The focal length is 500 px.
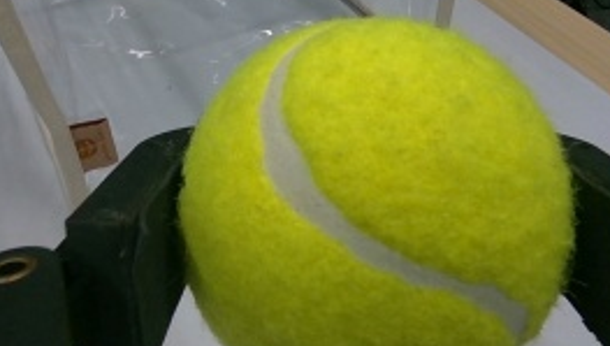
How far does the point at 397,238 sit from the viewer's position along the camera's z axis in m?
0.06

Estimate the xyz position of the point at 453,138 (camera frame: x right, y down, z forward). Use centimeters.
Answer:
(1.9, -0.4, 6.4)

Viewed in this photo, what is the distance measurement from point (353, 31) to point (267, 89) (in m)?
0.02

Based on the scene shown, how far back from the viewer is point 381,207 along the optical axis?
6.2cm

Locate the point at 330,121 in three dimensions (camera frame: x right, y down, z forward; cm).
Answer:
(0.3, -0.7, 6.5)

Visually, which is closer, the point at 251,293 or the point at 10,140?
the point at 251,293

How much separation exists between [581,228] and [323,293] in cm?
4.8

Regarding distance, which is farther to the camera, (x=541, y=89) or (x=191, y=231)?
(x=541, y=89)

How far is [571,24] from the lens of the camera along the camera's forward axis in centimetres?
42.5

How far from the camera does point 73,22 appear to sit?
0.37 m

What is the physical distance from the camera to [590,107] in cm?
33.3

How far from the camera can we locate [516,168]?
0.218 ft

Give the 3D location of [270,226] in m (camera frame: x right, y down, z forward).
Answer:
(-0.004, 0.007, 0.065)

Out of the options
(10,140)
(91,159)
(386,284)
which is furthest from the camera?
(10,140)

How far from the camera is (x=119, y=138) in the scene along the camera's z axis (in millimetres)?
306

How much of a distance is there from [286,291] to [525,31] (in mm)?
422

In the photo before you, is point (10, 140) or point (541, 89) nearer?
point (10, 140)

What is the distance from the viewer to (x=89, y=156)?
0.25 meters

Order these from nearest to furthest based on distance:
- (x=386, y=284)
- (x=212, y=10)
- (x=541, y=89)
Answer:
1. (x=386, y=284)
2. (x=541, y=89)
3. (x=212, y=10)

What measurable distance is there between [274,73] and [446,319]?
40 millimetres

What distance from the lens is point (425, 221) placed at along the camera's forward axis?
2.43 inches

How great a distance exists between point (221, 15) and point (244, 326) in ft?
1.14

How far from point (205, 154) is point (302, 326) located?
0.091ft
